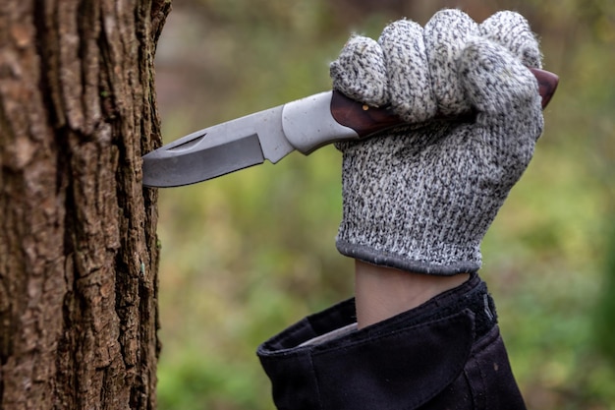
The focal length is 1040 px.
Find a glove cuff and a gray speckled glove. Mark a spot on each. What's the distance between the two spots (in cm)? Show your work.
Glove cuff: pixel (410, 260), depth: about 53.8 cm
Gray speckled glove: pixel (433, 155), depth: about 53.4 cm
Offset across the image: about 5.5 cm
Depth offset = 53.8 - 53.4 = 0.4 cm
Distance = sqrt(offset across the image^2 + depth offset^2) = sqrt(5.5^2 + 0.4^2) = 5.5 cm
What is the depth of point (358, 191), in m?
0.548
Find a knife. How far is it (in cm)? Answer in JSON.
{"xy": [278, 136], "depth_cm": 54.4}
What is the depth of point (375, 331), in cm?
53.9
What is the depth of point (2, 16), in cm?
42.8
